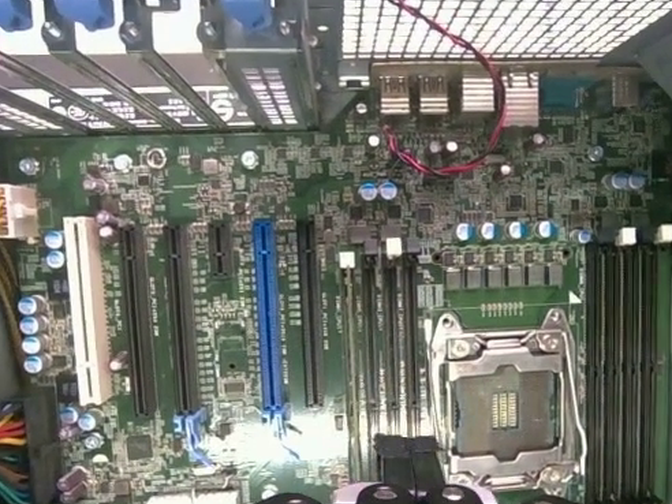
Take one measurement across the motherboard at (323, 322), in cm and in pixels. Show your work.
Physical size ≈ 31.4 cm
Opposite edges: (28, 357), (668, 283)
Size in the image = sqrt((668 - 28)^2 + (357 - 283)^2) = 644 px
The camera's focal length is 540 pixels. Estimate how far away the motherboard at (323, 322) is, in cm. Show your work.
Distance = focal length * physical size / size in the image = 540 * 31.4 / 644 = 26.3 cm
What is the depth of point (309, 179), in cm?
25.7
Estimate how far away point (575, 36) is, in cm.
20.0
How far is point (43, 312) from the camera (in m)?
0.249
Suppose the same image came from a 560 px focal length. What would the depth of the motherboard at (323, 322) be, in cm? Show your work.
Distance = focal length * physical size / size in the image = 560 * 31.4 / 644 = 27.3 cm
